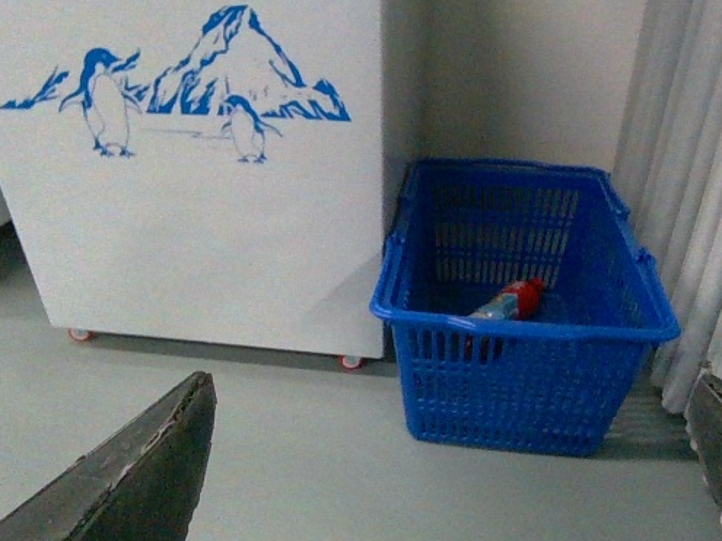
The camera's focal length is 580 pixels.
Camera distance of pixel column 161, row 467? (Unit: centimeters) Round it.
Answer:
8 cm
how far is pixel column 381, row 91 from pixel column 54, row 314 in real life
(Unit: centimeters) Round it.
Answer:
62 cm
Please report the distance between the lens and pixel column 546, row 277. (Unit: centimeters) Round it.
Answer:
103 cm
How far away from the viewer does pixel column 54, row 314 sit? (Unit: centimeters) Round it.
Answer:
93 cm
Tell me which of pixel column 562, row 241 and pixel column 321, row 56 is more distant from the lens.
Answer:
Pixel column 562, row 241
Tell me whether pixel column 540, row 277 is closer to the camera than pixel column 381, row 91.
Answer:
Nope
